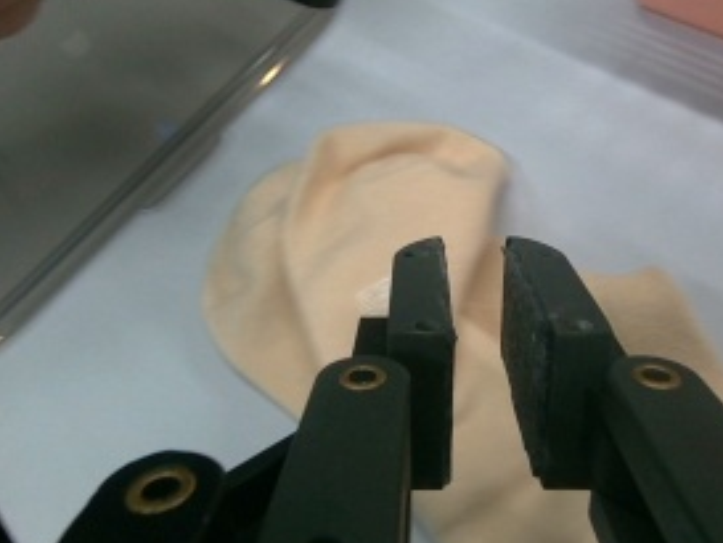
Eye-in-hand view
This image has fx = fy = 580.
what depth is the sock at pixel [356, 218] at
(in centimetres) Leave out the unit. 18.4
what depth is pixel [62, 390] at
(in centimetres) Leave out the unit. 21.0
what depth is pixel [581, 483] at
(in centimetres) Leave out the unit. 7.7
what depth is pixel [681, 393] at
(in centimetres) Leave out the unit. 6.3
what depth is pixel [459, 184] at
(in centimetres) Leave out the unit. 17.8
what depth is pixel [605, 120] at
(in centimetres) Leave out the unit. 18.4
